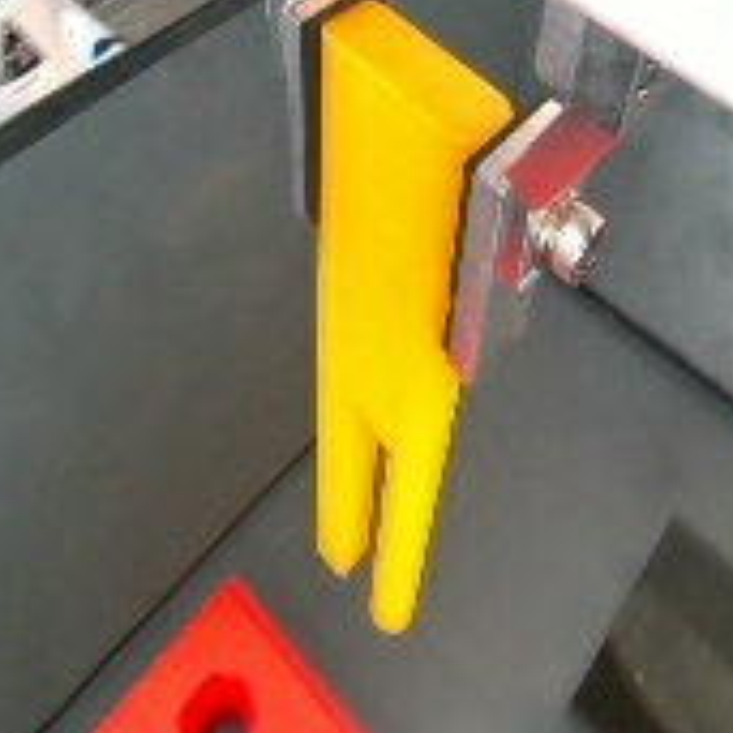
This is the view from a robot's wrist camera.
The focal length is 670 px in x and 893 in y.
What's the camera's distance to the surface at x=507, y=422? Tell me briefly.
Around 48.4 centimeters.
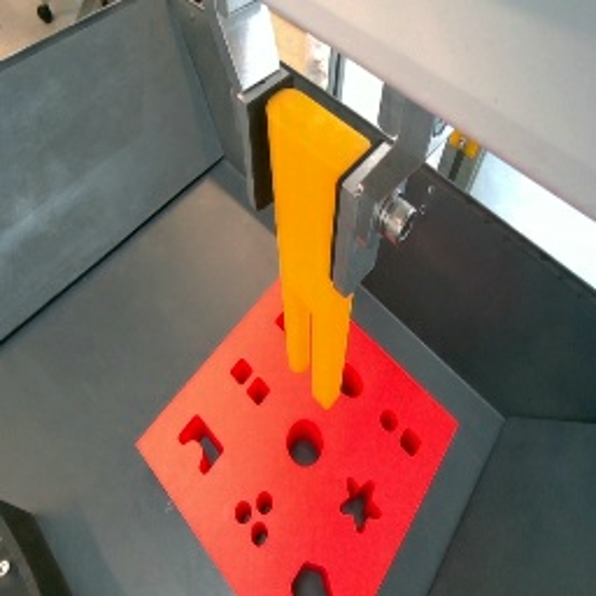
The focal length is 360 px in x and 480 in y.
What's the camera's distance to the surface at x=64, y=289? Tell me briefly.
Around 48.1 centimeters.
